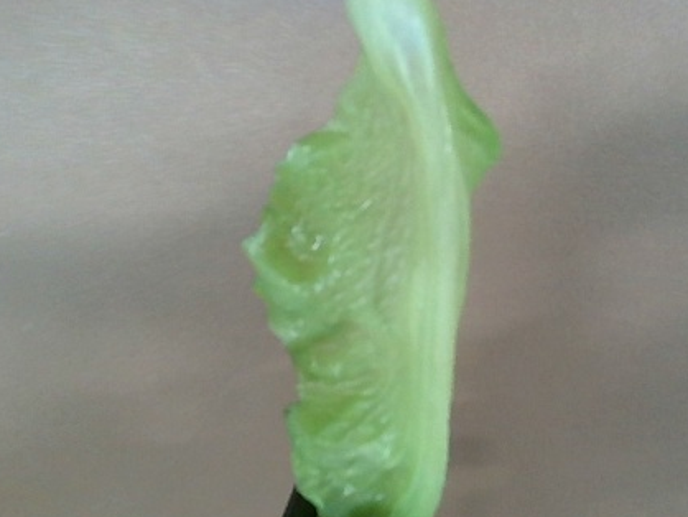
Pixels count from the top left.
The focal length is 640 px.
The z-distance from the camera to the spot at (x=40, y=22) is 185 mm.
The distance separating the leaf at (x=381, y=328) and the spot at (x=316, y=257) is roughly 17 mm.
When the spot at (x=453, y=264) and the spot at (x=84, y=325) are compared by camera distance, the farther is the spot at (x=84, y=325).
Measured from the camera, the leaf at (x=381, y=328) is 114 mm away.
